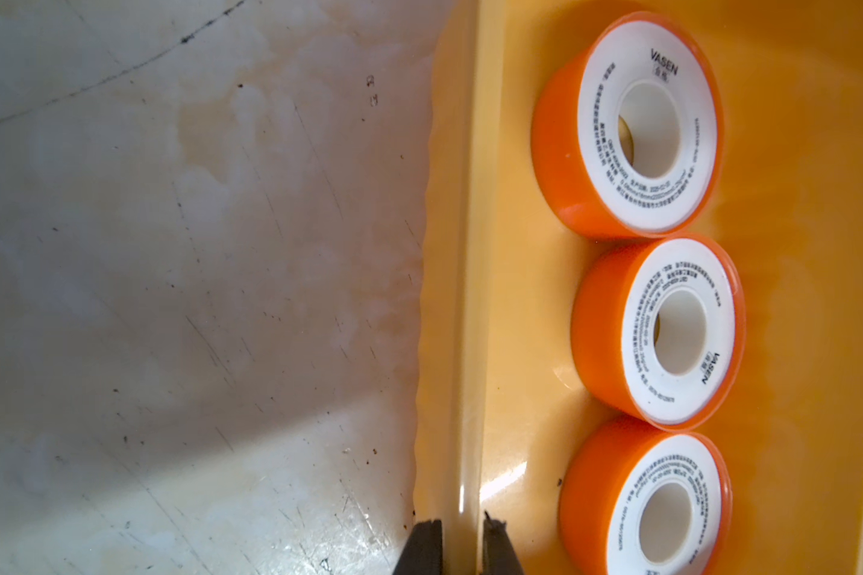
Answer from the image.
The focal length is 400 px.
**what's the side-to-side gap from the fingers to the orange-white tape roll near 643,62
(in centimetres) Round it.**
Right by 7cm.

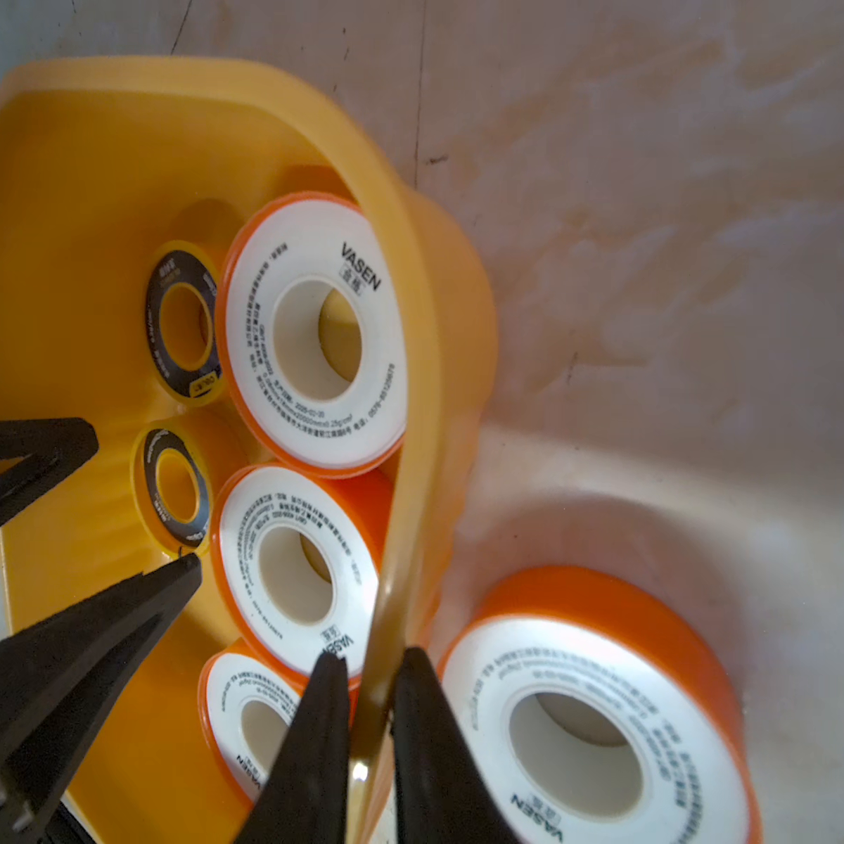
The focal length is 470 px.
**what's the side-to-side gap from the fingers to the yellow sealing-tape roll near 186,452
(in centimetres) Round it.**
Left by 7cm.

